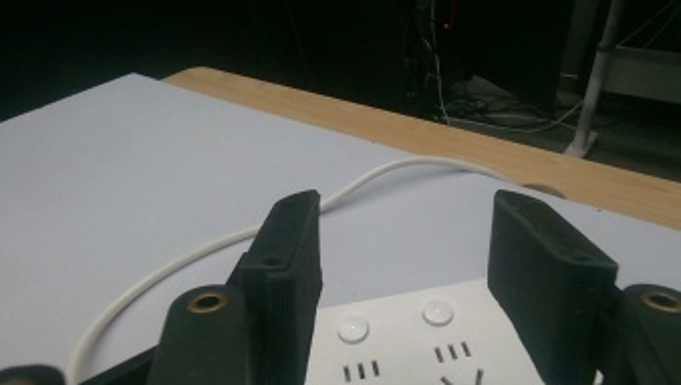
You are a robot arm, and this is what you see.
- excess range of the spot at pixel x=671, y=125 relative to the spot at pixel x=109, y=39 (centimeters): 75
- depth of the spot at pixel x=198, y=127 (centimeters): 46
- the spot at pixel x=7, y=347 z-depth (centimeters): 25
